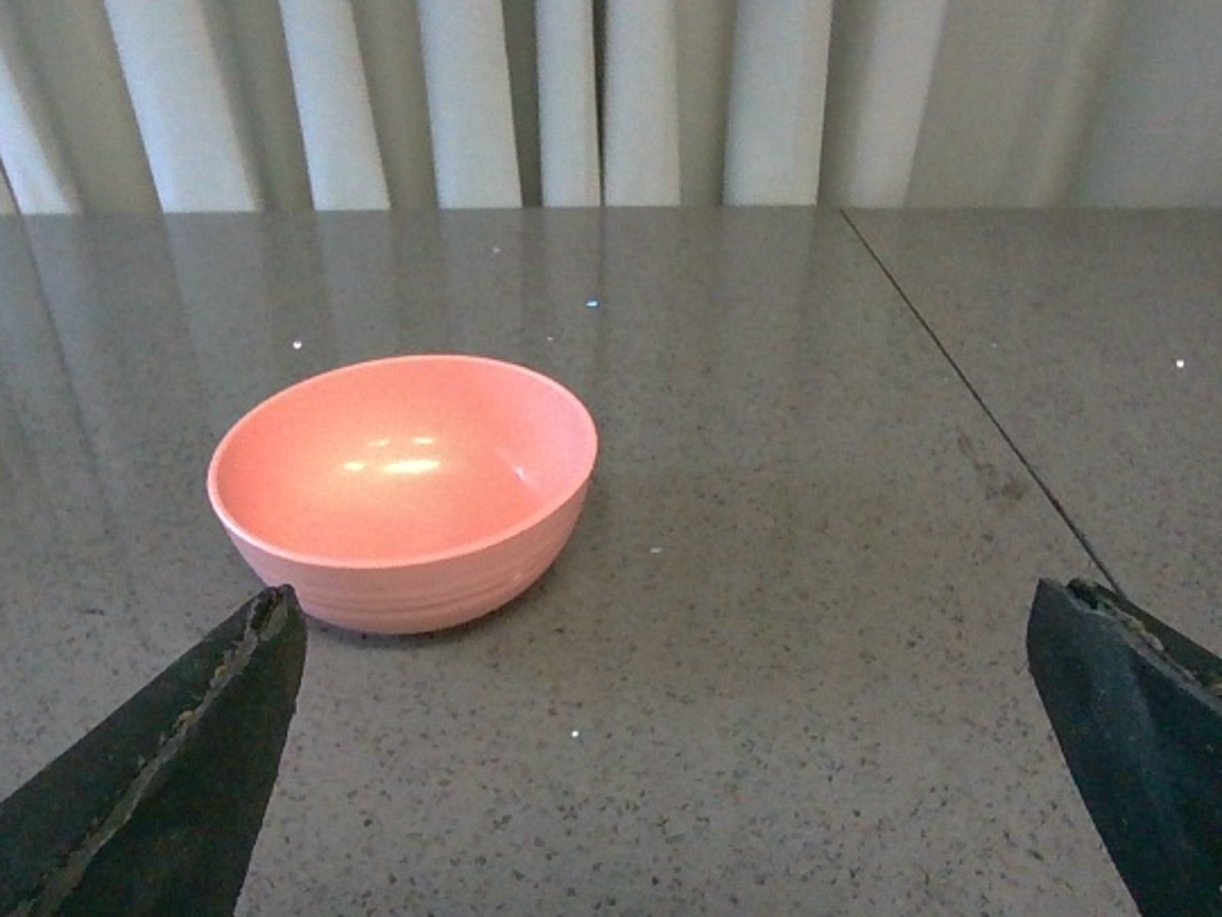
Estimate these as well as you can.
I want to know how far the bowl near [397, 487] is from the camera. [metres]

around 0.377 metres

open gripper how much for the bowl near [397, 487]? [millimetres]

around 120 millimetres

